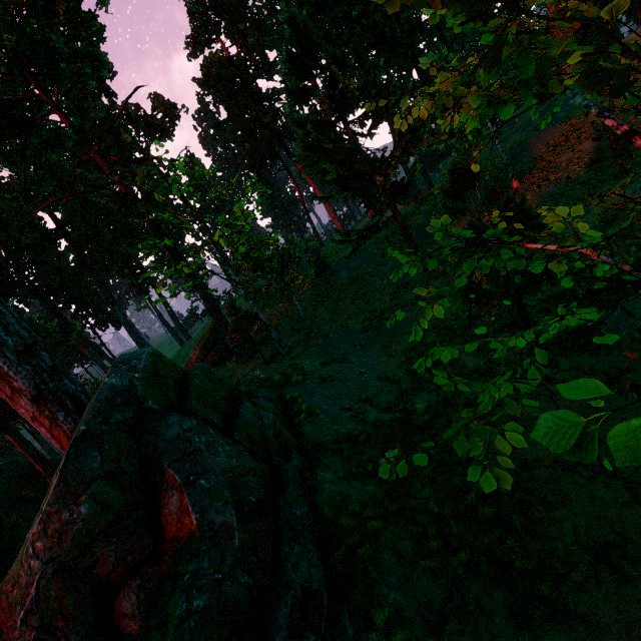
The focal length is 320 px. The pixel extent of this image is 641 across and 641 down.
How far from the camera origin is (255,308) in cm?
1881

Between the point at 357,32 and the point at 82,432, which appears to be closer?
the point at 82,432

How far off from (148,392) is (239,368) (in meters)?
14.5

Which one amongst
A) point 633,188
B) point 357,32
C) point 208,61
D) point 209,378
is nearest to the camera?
point 209,378

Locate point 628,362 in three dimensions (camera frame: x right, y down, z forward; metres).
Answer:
(7.02, 0.95, 7.31)

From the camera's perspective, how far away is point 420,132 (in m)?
19.1

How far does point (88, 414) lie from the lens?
6219mm

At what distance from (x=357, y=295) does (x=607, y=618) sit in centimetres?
2354

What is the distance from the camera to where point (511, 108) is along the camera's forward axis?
12.7 ft

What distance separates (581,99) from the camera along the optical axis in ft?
11.0

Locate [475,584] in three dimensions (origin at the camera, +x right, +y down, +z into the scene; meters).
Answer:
(2.30, 3.93, 4.77)

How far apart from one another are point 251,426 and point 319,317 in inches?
684

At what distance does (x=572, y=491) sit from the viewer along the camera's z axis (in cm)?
544

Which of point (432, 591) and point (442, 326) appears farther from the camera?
point (442, 326)

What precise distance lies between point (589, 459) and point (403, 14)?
33287mm

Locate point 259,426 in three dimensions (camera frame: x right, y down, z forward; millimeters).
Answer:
(-1492, 2601, 7891)

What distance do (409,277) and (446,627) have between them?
21220mm

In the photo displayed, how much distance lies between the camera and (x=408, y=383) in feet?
41.9

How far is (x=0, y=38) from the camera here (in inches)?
475

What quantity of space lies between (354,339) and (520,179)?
17939mm

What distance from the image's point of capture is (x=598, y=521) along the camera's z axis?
4.88 meters

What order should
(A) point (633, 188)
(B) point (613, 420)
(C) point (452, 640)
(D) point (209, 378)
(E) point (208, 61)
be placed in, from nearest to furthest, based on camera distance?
(C) point (452, 640), (B) point (613, 420), (D) point (209, 378), (A) point (633, 188), (E) point (208, 61)

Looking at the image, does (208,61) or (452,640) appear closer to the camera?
(452,640)
